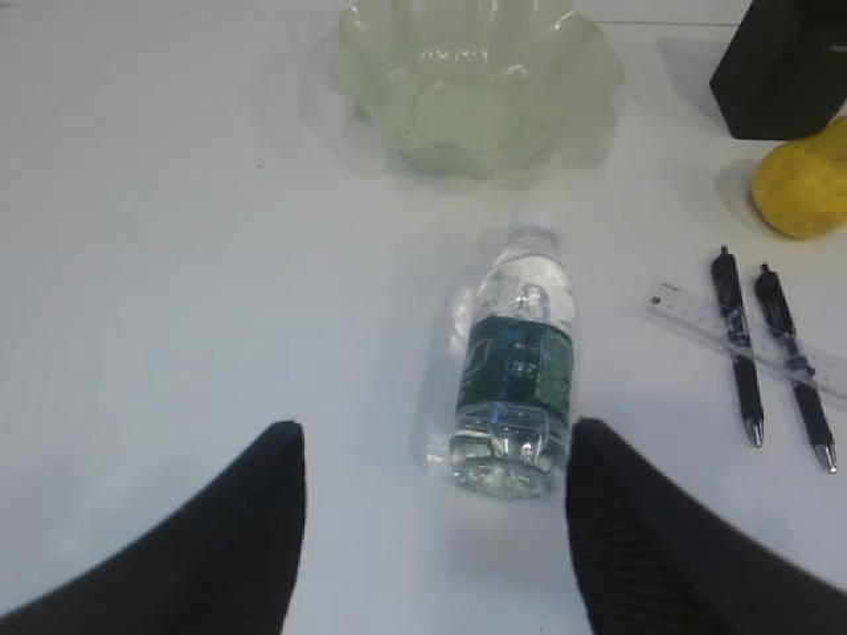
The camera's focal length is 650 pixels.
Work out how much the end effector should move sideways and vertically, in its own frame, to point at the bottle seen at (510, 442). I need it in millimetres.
right 38mm, then down 106mm
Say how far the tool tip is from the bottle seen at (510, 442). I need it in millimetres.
202mm
